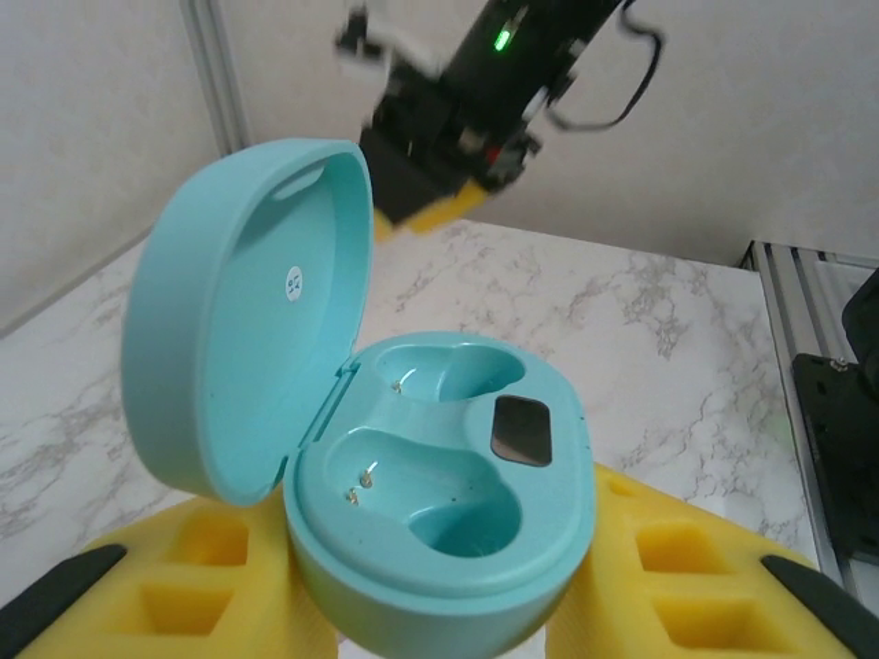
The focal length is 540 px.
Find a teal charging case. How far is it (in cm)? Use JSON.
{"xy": [429, 456], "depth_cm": 7.2}
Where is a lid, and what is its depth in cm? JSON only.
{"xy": [249, 295], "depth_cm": 7.0}
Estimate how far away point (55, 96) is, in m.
0.54
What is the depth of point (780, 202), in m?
0.62
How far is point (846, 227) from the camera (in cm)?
61.2
